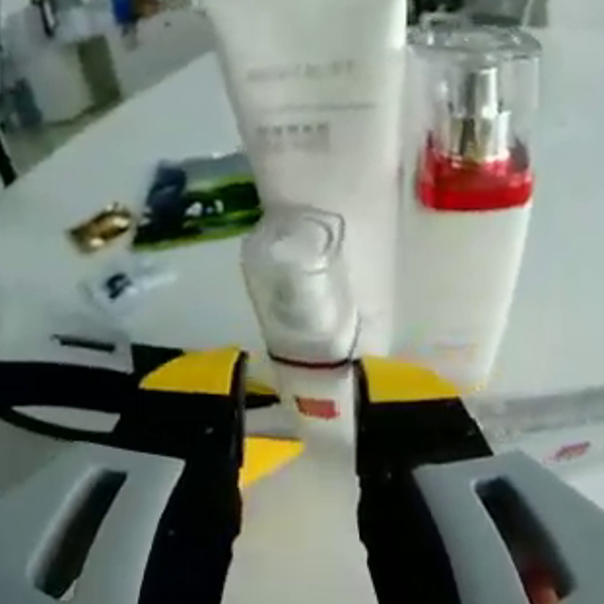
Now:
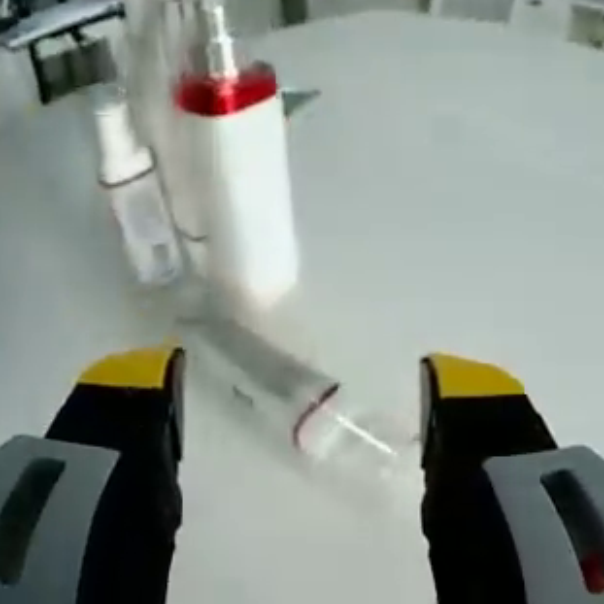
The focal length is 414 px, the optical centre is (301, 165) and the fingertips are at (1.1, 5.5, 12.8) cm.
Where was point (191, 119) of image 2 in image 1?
[456, 220]
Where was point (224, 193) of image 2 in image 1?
[496, 292]
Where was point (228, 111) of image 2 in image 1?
[516, 201]
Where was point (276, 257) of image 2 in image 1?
[497, 336]
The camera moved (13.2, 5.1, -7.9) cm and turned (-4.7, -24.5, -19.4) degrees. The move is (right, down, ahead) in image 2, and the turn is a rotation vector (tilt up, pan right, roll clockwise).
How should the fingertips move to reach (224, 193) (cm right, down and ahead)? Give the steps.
Match in image 1: (496, 292)
Lens distortion: significant, but it mostly cancels in the depth
With the camera's turn undone = (496, 292) rotated by (4.7, 24.5, 19.4) degrees = (694, 403)
Shift in x = 694 − 224 = 470 px
Pixels from centre = 694 − 301 = 393 px
Depth = (focal length × move right − pixels from centre × move ahead) ÷ shift = (414 × 13.2 − 393 × (-7.9)) ÷ 470 = (5464.8 − (-3104.7)) ÷ 470 = 8569.5 ÷ 470 = 18.2 cm
Right of the camera = (x − centre x) × depth ÷ focal length = (224 − 301) × 18.2 ÷ 414 = -3.4 cm
Down from the camera = (y − centre y) × depth ÷ focal length = (193 − 165) × 18.2 ÷ 414 = 1.2 cm
Offset = (right, down, depth) − fingertips = (-3.4, 1.2, 18.2) − (1.1, 5.5, 12.8) = (-4.5, -4.3, 5.4) cm
Would the fingertips close on that exact spot? no
